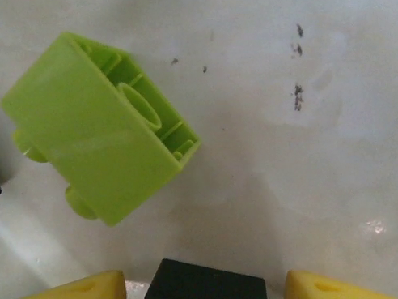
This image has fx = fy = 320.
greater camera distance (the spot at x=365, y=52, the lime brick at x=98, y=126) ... spot at x=365, y=52
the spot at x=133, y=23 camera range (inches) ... 3.3
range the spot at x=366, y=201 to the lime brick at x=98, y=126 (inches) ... 2.8
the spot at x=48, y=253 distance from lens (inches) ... 3.9
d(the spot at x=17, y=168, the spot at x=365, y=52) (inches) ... 4.0
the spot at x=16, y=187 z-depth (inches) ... 3.8
